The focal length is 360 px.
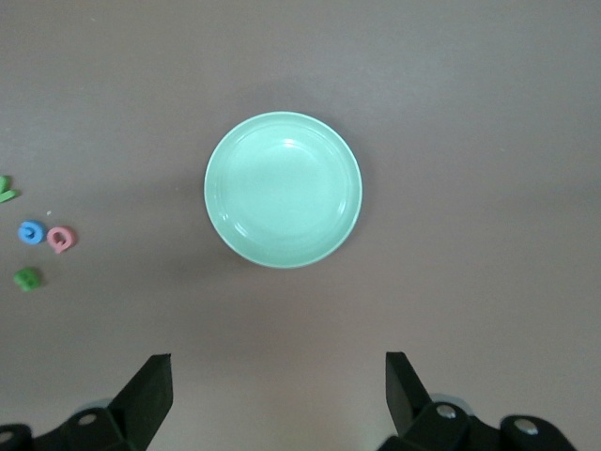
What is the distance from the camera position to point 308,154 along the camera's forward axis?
1.525 ft

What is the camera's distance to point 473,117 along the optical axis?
1.488 feet

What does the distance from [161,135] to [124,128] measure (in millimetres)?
48

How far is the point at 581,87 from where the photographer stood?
44.2 centimetres

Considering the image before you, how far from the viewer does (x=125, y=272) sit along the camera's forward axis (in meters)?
0.516

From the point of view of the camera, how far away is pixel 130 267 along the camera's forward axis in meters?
0.514

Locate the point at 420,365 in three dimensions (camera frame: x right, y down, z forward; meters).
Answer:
(0.177, 0.208, 0.545)

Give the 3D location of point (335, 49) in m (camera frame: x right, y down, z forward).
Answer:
(0.040, -0.215, 0.437)

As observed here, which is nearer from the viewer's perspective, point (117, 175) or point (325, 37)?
point (325, 37)

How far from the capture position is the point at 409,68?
17.34 inches

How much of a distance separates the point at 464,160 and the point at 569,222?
0.563ft

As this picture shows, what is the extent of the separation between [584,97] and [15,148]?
729mm

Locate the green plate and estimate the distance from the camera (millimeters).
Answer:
(283, 189), 477 millimeters

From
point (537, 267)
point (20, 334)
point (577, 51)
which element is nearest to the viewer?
point (577, 51)

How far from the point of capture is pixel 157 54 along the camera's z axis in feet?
1.451

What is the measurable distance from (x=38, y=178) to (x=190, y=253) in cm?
22.3

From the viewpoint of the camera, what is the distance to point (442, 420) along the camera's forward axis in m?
0.100

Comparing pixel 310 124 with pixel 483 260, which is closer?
pixel 310 124
